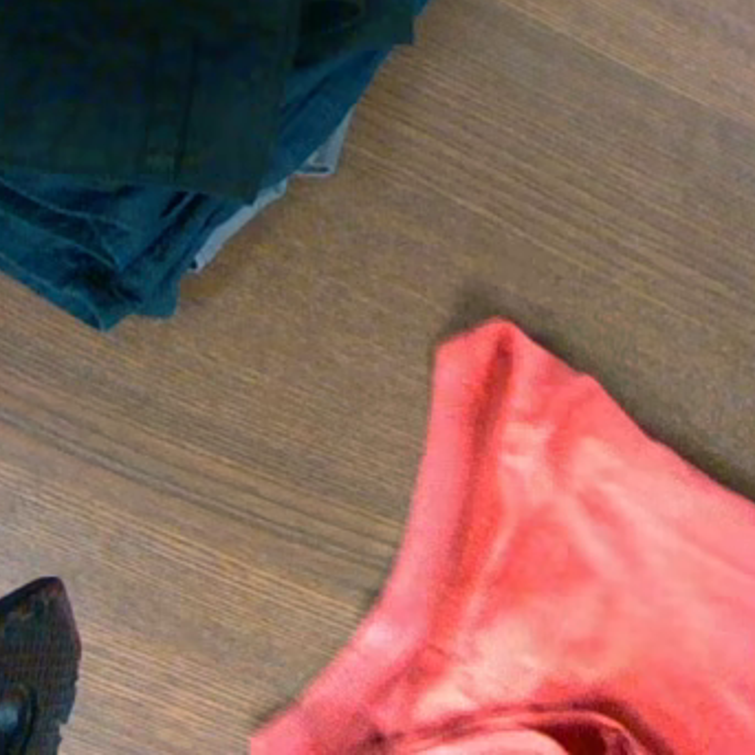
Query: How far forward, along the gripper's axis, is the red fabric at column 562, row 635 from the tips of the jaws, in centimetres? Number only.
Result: 14.9
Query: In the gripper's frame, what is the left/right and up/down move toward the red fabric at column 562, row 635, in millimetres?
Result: 57 to the right and 164 down
